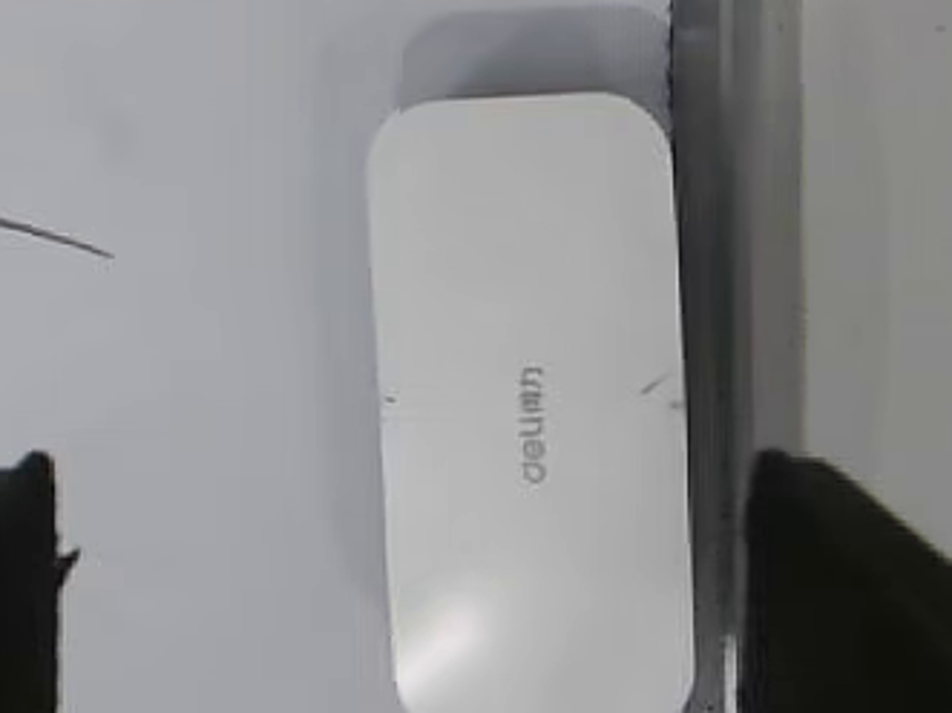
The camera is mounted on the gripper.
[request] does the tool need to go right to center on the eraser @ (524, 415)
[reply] yes
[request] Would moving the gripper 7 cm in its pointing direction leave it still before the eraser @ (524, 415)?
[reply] yes
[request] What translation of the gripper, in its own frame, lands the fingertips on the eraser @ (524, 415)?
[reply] 3.0 cm to the right, 7.5 cm down, 14.9 cm forward
